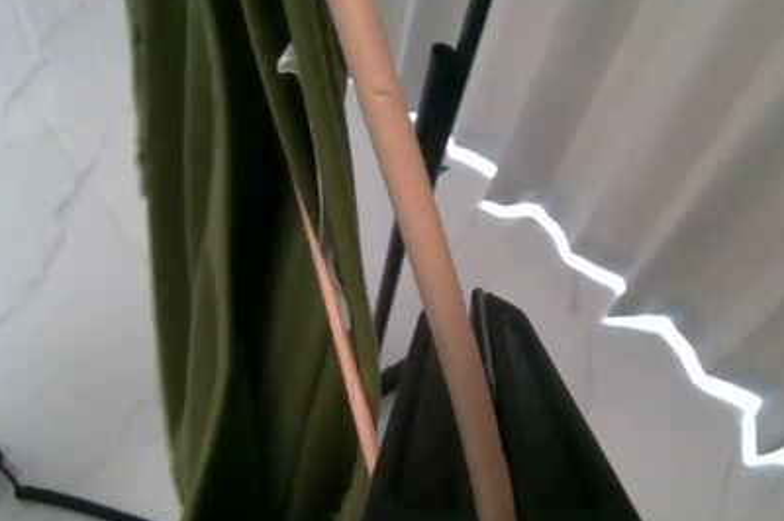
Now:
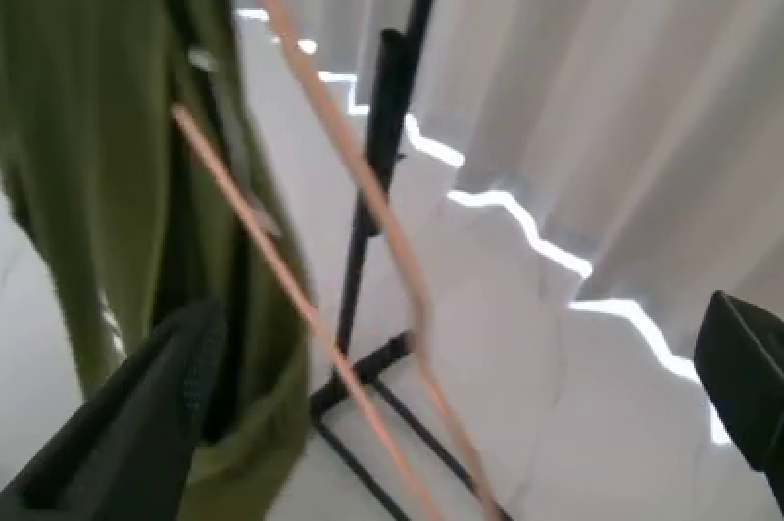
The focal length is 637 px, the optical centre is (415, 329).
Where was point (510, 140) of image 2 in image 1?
[547, 152]
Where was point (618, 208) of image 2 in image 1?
[654, 225]
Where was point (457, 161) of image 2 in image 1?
[490, 172]
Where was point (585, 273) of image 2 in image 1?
[618, 289]
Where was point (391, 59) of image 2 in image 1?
[440, 72]
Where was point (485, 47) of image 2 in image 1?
[526, 60]
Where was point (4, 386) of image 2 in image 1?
[41, 378]
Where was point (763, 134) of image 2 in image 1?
out of view
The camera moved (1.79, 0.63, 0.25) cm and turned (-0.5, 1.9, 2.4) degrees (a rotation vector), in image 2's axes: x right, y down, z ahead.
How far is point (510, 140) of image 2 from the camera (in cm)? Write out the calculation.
Match in image 1: (547, 152)
Lens distortion: small
Corrected for the turn = (547, 152) rotated by (0.5, -1.9, -2.4) degrees = (518, 142)
Disparity in x = 518 - 510 = 8 px, too small to triangulate
Depth by eye ≈ 142.2 cm
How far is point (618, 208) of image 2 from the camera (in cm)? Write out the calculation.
Match in image 1: (654, 225)
Lens distortion: small
Corrected for the turn = (654, 225) rotated by (0.5, -1.9, -2.4) degrees = (626, 211)
Disparity in x = 626 - 618 = 8 px, too small to triangulate
Depth by eye ≈ 132.4 cm
